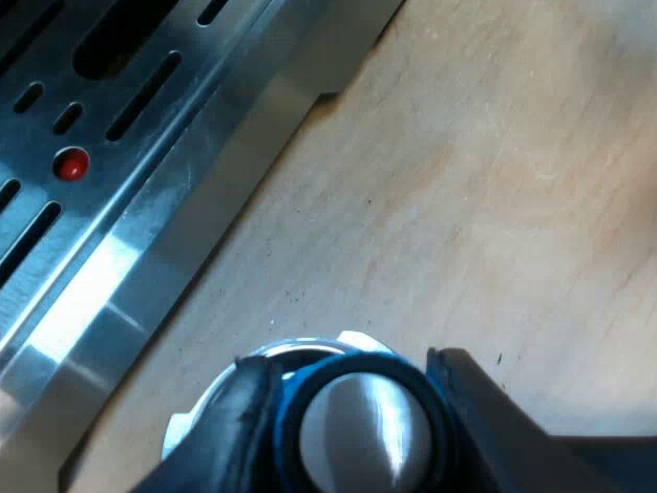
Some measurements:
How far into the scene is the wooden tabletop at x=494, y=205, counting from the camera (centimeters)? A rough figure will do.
24 centimeters
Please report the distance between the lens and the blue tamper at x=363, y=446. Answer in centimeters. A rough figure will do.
9 centimeters
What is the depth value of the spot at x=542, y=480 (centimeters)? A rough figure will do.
7 centimeters
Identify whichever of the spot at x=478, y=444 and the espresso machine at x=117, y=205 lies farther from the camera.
the espresso machine at x=117, y=205
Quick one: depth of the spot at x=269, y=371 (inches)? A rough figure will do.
4 inches
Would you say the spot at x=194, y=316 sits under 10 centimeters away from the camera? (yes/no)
no
